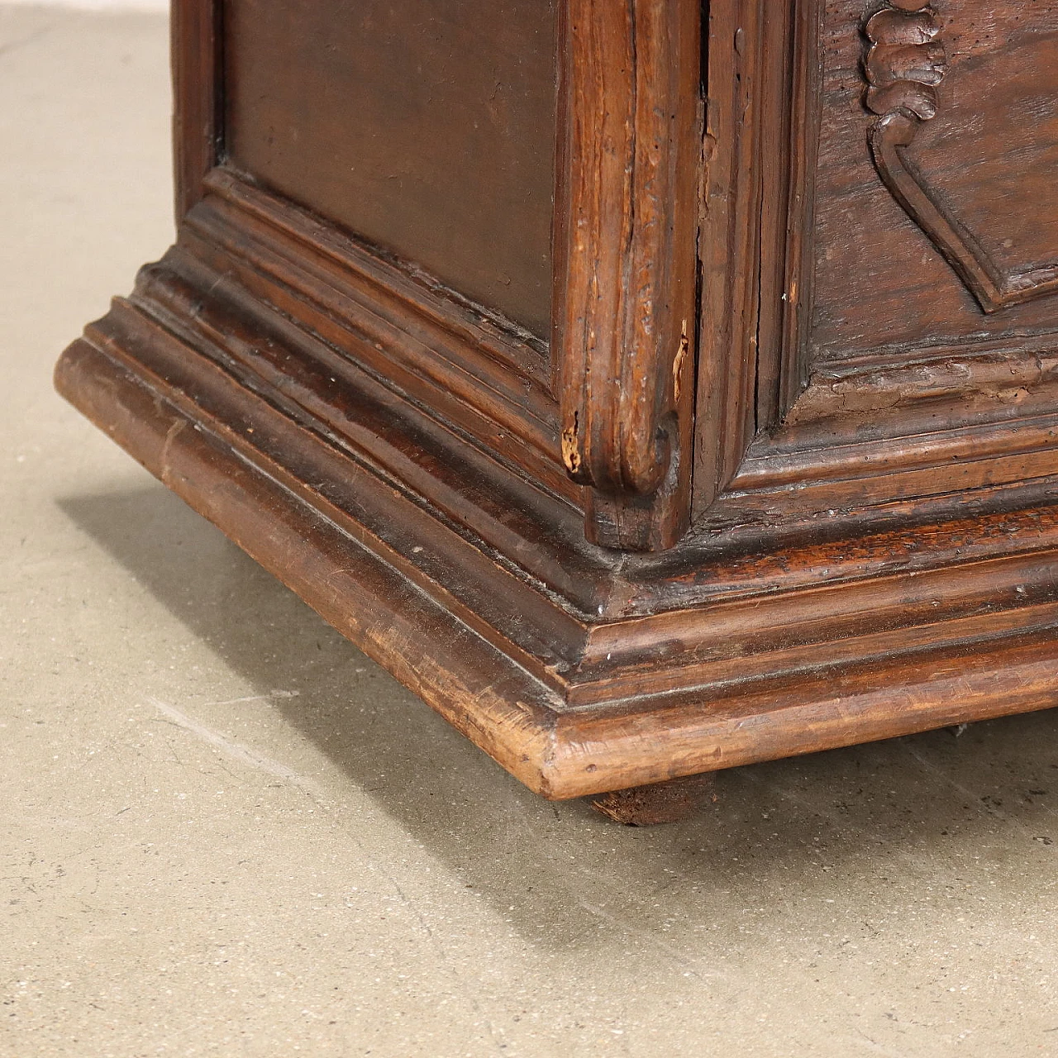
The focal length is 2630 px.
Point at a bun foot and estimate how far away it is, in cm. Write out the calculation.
Position in the image: (657, 801)
Opposite edges: (596, 811), (713, 789)
Apparent size = √((713 - 596)² + (811 - 789)²) = 119 px
Real size ≈ 8.0 cm
Depth = focal length × real size / apparent size = 2630 × 8.0 / 119 = 176.8 cm
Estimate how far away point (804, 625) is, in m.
1.707
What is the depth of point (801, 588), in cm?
170.7
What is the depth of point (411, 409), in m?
1.913
